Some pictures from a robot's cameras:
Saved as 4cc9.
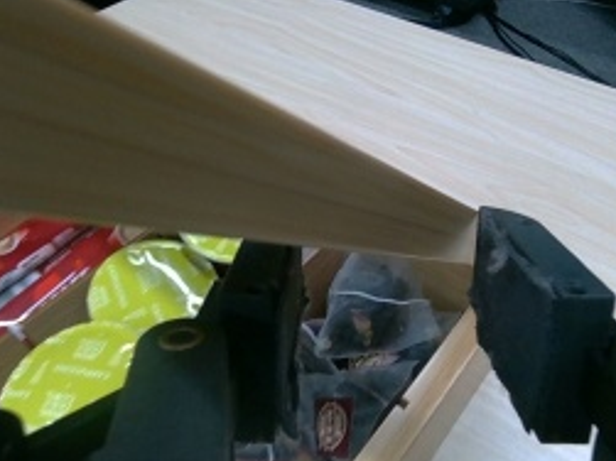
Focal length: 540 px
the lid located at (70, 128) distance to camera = 4.4 cm.
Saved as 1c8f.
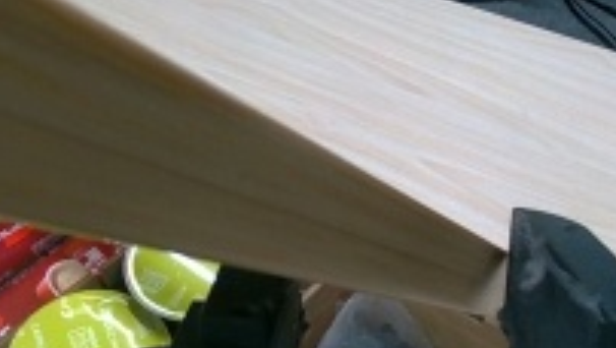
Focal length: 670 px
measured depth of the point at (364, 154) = 39.3 cm.
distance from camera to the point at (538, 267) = 8.7 cm.
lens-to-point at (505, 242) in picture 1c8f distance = 33.2 cm.
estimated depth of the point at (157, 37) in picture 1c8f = 51.8 cm.
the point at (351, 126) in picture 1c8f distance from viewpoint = 41.4 cm.
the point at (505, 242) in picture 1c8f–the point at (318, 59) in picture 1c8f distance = 20.5 cm.
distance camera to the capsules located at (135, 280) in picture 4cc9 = 23.2 cm.
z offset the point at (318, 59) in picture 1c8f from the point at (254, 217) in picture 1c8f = 41.2 cm.
